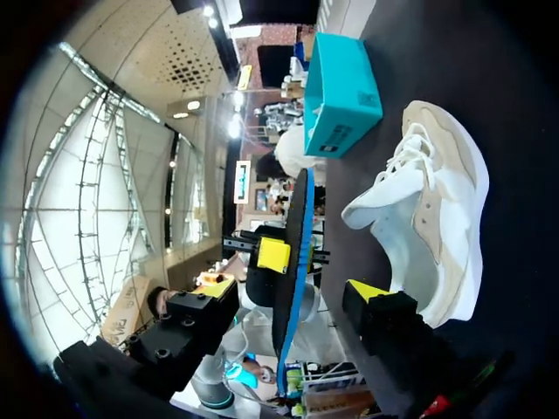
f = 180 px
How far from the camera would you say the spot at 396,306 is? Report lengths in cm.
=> 6.6 cm
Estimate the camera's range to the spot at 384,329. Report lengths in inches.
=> 2.3 in
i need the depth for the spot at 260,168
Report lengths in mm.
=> 1356 mm
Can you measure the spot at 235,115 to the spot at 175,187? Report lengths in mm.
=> 3462 mm
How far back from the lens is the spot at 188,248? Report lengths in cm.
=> 628.8 cm
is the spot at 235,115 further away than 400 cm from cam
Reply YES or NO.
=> YES
